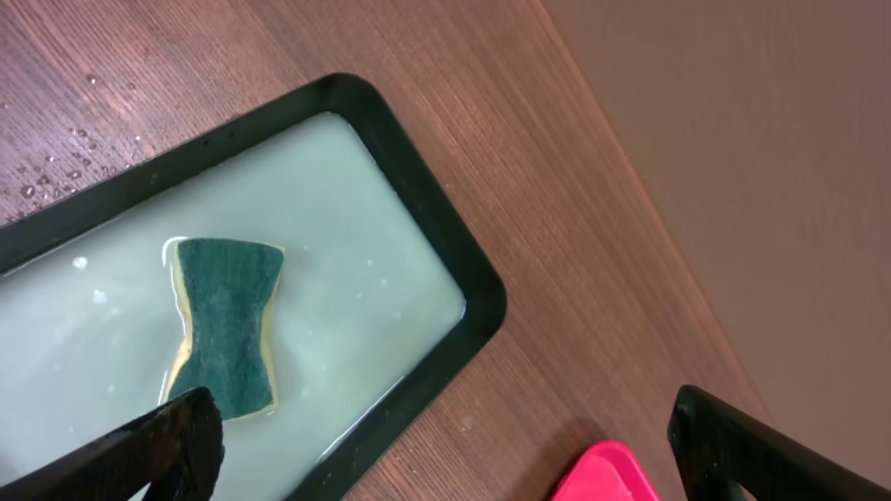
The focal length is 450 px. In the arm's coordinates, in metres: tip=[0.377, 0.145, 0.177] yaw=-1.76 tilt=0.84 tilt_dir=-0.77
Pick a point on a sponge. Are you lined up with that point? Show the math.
Sponge: at (227, 270)
Going straight down, the gripper lands at: (269, 370)
Gap right in the image ~ -0.030 m
Gap up in the image ~ 0.049 m
Image right, in the arm's axes = (cos(yaw), sin(yaw)) = (cos(-1.76), sin(-1.76)) = (-0.188, -0.982)
Image up, in the arm's axes = (-sin(yaw), cos(yaw)) = (0.982, -0.188)
Move = gap right * image right + gap up * image up = -0.030 * (-0.188, -0.982) + 0.049 * (0.982, -0.188) = (0.054, 0.020) m
Goal = tip + move = (0.377, 0.145) + (0.054, 0.020) = (0.431, 0.165) m
Length of the move = sqrt(0.054**2 + 0.020**2) = 0.058 m
Lined up (within 0.02 m)? 0.058 >= 0.02, so no
